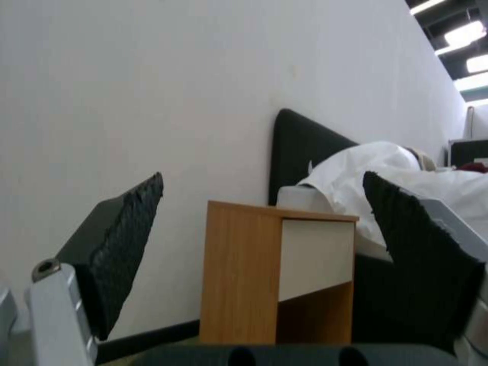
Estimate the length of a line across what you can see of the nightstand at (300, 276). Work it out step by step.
Physical size ≈ 46.3 cm
Opposite edges: (203, 271), (353, 280)
Size in the image = √((353 - 203)² + (280 - 271)²) = 150 px
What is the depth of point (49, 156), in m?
0.663
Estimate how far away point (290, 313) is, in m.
0.910
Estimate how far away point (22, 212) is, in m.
0.631
